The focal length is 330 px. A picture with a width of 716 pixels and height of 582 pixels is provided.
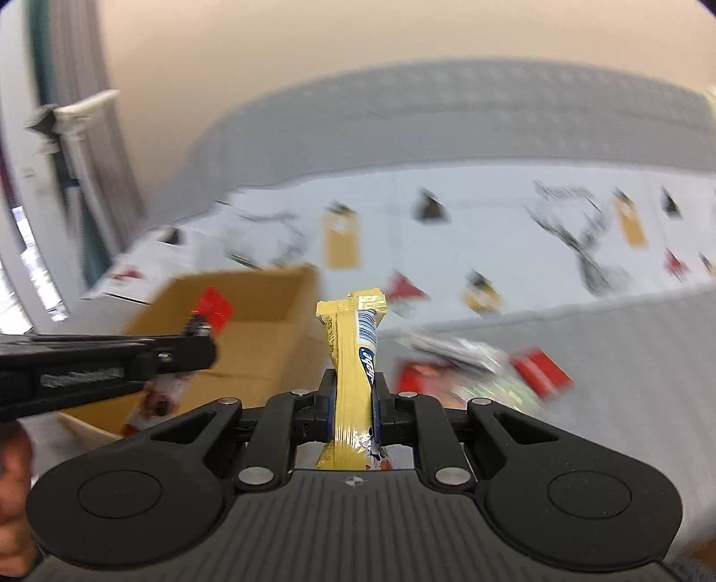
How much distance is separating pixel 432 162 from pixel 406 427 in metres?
0.623

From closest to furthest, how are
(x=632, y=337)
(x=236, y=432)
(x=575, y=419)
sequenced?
1. (x=236, y=432)
2. (x=575, y=419)
3. (x=632, y=337)

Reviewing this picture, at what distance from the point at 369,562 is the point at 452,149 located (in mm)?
691

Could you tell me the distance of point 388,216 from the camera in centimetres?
61.0

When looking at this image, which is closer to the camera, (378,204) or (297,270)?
(297,270)

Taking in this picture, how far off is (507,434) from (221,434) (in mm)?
68

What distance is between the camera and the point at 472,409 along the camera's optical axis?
85mm

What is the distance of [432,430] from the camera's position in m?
0.076

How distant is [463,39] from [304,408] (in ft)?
2.933

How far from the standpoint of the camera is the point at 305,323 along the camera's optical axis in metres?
0.427

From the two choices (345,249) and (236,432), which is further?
(345,249)

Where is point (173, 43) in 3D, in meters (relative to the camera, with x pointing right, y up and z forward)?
(-0.577, 0.814, 0.692)

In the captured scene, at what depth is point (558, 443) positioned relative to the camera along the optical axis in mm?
61

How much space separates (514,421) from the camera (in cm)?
7.7

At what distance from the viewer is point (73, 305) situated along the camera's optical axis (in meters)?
0.936

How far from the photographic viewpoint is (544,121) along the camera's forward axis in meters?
0.561

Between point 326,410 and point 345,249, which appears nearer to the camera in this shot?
point 326,410

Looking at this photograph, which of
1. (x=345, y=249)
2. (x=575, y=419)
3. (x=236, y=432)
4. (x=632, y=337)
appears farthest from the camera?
(x=345, y=249)

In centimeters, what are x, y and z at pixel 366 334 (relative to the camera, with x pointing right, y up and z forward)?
(0.4, -1.5, 15.1)

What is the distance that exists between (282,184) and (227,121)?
27.4 centimetres

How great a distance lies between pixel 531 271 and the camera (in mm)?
536

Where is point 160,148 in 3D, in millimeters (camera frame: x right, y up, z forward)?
(-663, 519, 904)

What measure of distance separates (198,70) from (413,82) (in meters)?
0.656
